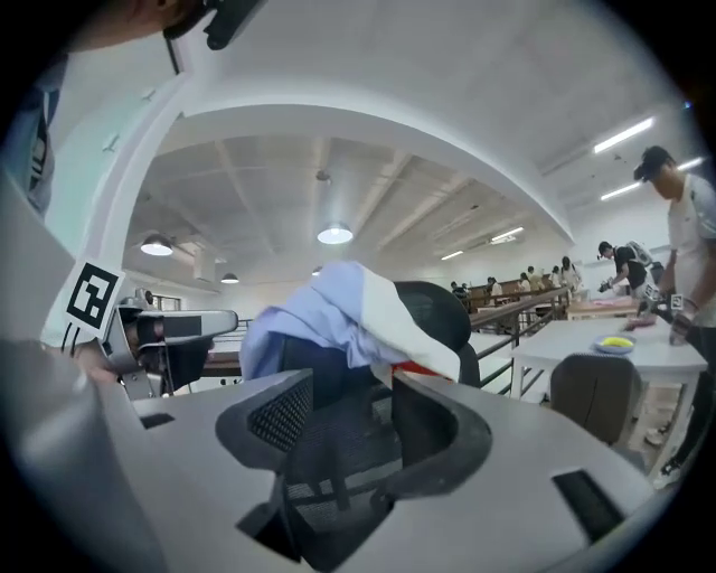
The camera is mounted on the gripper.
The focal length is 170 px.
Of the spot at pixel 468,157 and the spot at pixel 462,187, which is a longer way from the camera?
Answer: The spot at pixel 462,187.
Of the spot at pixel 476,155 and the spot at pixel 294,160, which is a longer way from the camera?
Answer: The spot at pixel 294,160.
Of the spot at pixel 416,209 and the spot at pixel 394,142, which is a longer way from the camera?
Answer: The spot at pixel 416,209.
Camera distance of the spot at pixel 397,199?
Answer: 4.0 meters.
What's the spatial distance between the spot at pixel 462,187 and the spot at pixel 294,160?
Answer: 3.6 meters.
